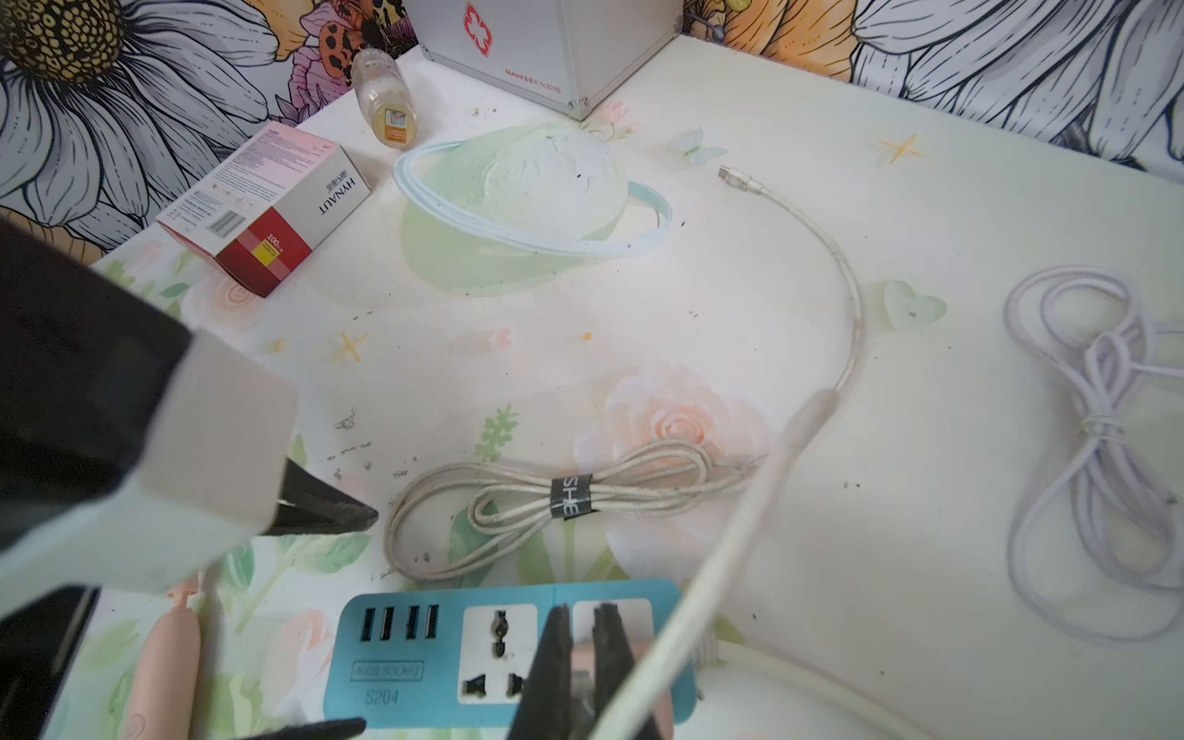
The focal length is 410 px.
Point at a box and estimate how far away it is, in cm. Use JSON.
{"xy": [285, 189], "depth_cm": 32.8}
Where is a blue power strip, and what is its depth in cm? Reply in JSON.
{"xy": [396, 682], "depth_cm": 17.7}
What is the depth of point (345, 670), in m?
0.182
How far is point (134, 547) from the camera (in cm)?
6.5
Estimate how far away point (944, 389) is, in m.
0.223
